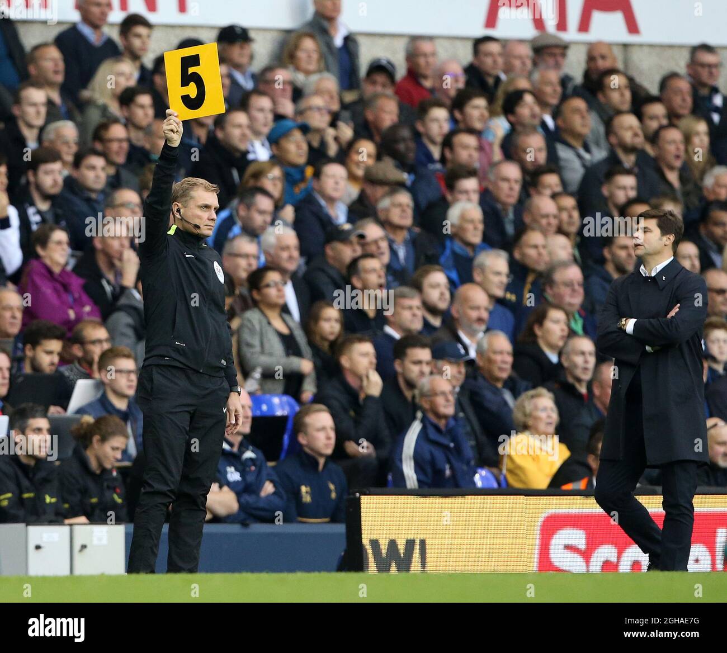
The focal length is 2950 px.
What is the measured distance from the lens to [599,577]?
36.6ft

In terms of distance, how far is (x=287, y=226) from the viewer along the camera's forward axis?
23.1 m

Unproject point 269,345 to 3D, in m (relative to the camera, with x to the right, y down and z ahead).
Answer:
(-0.67, 0.13, 21.11)

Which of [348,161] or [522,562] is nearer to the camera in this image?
[522,562]

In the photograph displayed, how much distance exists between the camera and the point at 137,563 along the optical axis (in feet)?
42.2

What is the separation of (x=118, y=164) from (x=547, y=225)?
4334 mm

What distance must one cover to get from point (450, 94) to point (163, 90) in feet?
13.8

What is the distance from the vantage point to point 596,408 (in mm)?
22672

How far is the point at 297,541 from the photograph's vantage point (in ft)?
61.3

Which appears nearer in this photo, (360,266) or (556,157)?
(360,266)

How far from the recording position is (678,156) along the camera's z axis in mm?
28375

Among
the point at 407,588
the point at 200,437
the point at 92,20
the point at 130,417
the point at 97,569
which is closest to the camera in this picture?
the point at 407,588

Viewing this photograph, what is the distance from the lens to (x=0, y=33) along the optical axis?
24.5 metres

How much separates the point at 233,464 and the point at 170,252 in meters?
5.94

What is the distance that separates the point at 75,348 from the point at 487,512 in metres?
5.55

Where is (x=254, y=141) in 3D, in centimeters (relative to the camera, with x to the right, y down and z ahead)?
(-92, -156, 2477)

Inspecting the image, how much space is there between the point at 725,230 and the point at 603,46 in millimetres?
3304

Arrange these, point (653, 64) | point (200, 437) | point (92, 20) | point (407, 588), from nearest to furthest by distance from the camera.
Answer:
point (407, 588) → point (200, 437) → point (92, 20) → point (653, 64)

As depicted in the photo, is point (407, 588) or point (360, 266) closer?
point (407, 588)

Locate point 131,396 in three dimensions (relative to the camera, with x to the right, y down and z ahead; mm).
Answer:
(-1562, 469, 19891)

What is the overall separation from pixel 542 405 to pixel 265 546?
3.19m

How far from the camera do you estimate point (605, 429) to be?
14.6m

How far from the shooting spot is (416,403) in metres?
21.0
